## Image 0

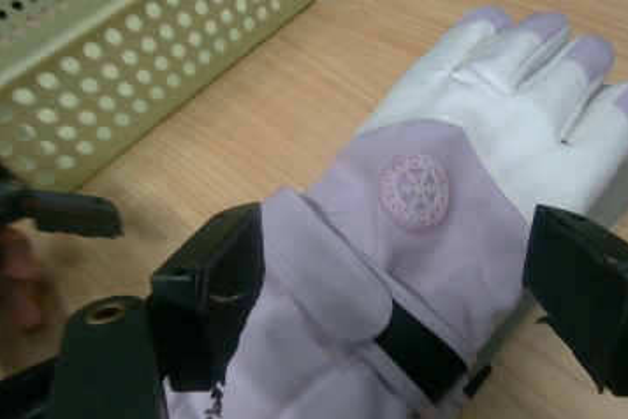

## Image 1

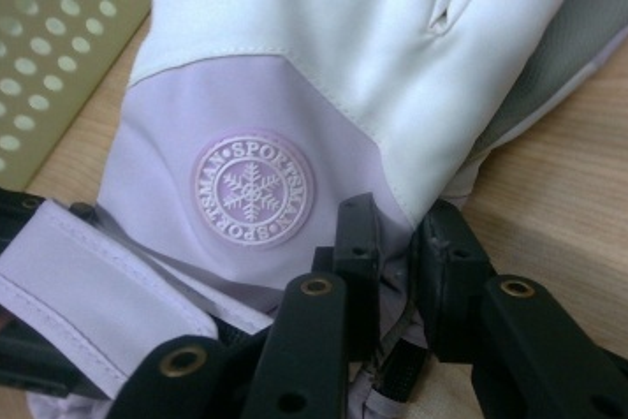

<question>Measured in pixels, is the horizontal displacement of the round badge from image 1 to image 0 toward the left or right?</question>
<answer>right</answer>
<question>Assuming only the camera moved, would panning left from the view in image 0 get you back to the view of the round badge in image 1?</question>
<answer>no</answer>
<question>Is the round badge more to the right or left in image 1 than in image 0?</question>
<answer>left</answer>
